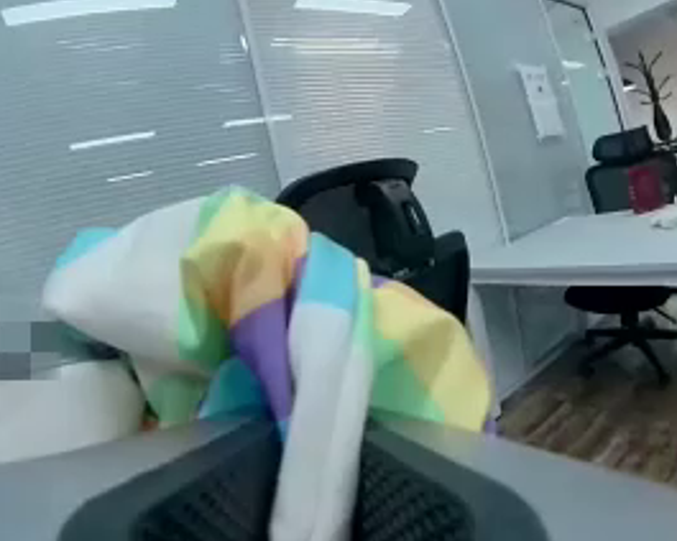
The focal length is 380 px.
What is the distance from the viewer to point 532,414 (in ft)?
5.37

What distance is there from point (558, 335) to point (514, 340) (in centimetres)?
41.9

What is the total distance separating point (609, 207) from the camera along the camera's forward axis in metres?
1.82

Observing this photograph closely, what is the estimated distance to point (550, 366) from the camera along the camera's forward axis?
6.526ft

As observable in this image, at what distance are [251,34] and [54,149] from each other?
790 mm

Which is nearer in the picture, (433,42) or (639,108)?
(433,42)

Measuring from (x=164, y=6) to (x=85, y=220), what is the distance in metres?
0.79

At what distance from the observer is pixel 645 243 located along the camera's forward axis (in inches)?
43.90

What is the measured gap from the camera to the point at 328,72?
53.95 inches

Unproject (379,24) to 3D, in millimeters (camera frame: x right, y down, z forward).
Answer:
(192, -1079, 1483)

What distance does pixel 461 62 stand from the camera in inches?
67.17

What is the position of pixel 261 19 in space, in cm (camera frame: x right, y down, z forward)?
(-28.5, -93.5, 123.4)

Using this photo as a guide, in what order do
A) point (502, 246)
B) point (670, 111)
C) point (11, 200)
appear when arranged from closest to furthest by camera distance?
point (11, 200), point (502, 246), point (670, 111)

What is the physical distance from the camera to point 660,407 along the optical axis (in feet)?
4.33

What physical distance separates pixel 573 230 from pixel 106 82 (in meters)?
1.98

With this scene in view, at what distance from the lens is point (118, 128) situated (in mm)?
1034

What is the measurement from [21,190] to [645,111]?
413.6 cm

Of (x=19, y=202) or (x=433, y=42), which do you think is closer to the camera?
(x=19, y=202)

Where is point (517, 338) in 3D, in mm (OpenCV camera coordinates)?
(901, 357, 1883)

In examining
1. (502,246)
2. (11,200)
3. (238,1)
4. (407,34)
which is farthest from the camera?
(502,246)

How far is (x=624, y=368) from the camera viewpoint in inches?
66.47

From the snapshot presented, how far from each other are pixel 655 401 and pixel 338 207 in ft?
5.56

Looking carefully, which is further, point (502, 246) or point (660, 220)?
point (502, 246)
